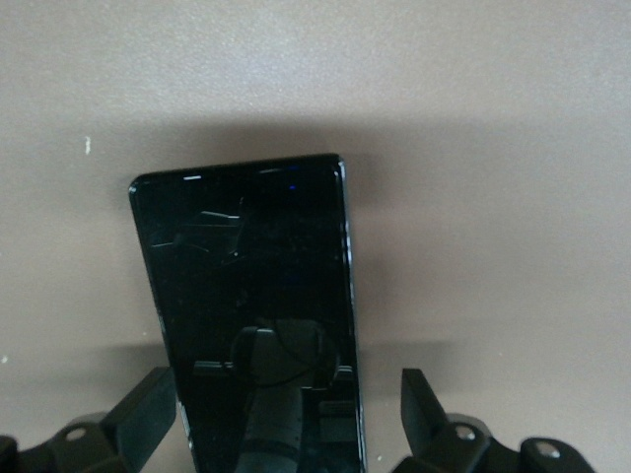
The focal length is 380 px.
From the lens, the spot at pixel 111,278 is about 5.4 inches away.
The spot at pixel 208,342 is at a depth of 5.6 inches.
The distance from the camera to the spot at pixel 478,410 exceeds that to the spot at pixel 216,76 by 1.8 inches.
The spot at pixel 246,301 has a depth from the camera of 5.4 inches.
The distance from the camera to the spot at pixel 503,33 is 4.8 inches.
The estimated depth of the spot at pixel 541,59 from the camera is 4.9 inches.
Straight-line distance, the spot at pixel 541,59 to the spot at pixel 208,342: 6.0 inches.
